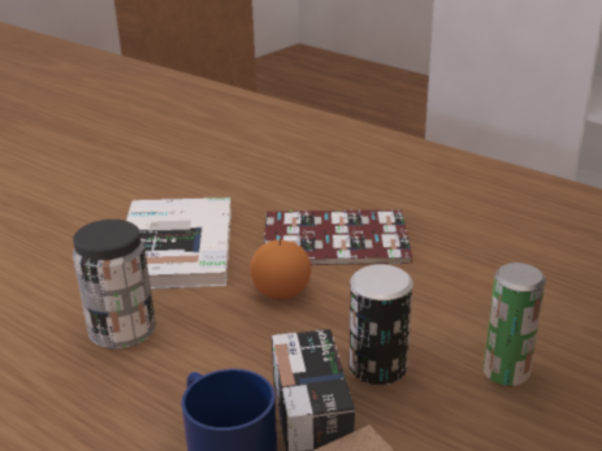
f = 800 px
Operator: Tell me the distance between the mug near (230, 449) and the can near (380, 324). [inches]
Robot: The distance is about 8.1 in.
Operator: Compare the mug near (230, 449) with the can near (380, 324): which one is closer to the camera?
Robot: Going with the mug.
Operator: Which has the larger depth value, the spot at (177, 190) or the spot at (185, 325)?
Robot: The farther one is the spot at (177, 190).
